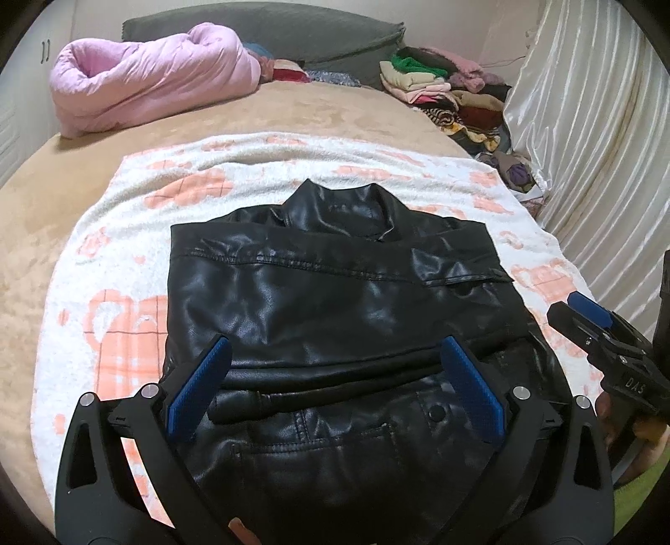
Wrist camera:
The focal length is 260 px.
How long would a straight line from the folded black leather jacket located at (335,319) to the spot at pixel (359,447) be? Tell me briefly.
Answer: Straight line: 11.6cm.
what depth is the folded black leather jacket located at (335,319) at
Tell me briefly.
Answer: Estimated at 23.1cm.
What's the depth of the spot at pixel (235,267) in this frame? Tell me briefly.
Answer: That's 23.6cm.
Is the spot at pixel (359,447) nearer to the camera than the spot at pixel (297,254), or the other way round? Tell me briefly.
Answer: The spot at pixel (359,447) is closer to the camera.
